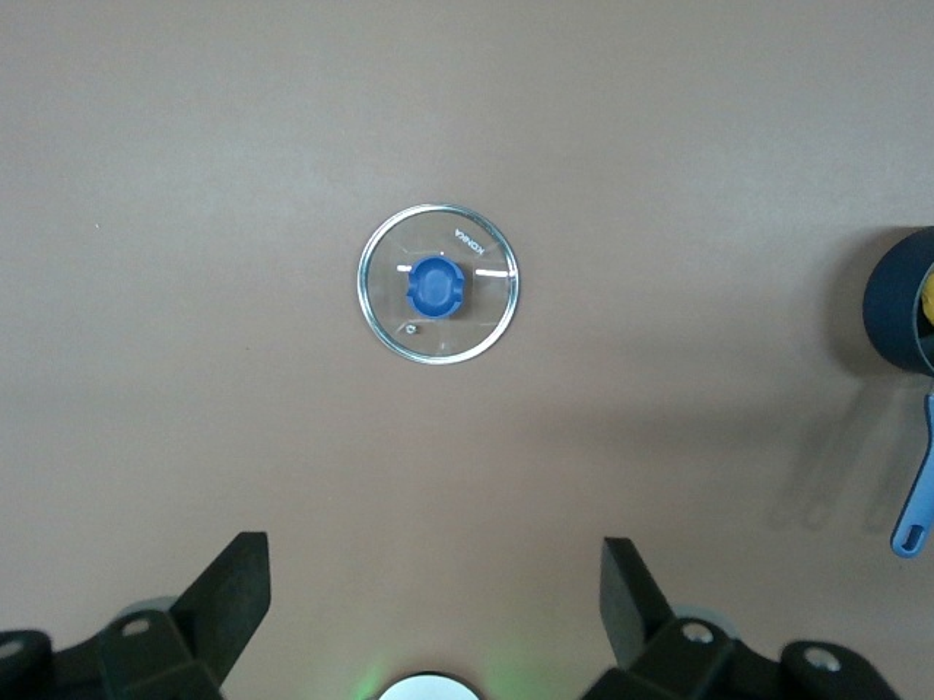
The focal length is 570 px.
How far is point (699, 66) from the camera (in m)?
0.571
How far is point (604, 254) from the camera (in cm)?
60.6
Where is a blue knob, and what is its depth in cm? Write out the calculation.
Position in the image: (435, 277)
Endpoints: (434, 255), (434, 317)
Size in pixels = 317 - 255 = 62 px
Real size: about 6.0 cm
Distance from the camera = focal length * real size / size in pixels = 570 * 6.0 / 62 = 55.2 cm
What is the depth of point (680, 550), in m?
0.666
